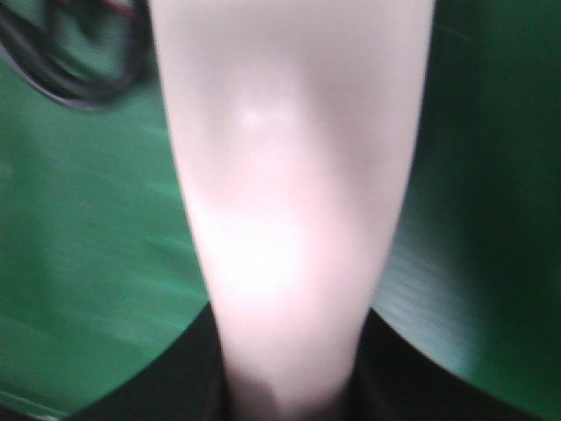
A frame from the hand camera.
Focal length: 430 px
Which one is closer to the lens, pixel <543, 291> or pixel <167, 367>, in this image?
Answer: pixel <167, 367>
Say how much deeper pixel <174, 310> sits than pixel <98, 173>.
Answer: 2.4 cm
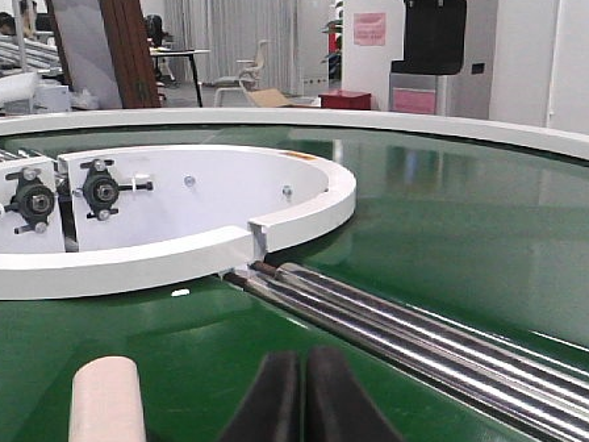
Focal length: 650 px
Which one is closer to the lens, pixel <163, 138> or pixel <579, 320>, in this image?
Answer: pixel <579, 320>
